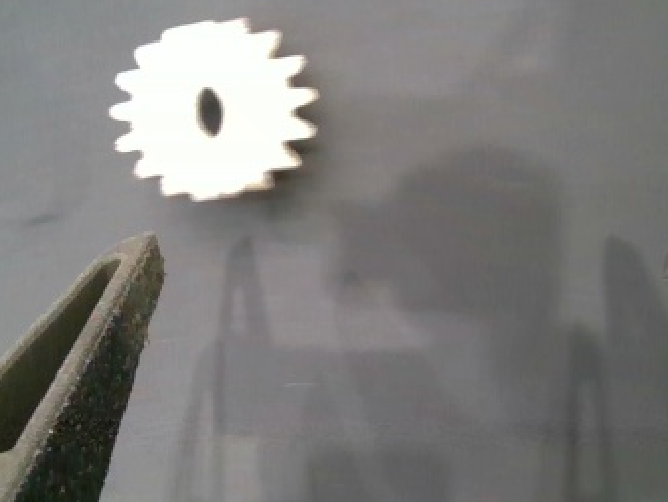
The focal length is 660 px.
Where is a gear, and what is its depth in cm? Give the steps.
Position in the image: (215, 150)
Edges: (131, 125), (316, 91)
Apparent size = sqrt((316 - 131)^2 + (125 - 91)^2) = 188 px
Real size ≈ 4.6 cm
Distance = focal length * real size / apparent size = 660 * 4.6 / 188 = 16.1 cm
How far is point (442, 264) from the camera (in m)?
0.179
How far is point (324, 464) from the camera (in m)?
0.191
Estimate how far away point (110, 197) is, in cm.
18.9
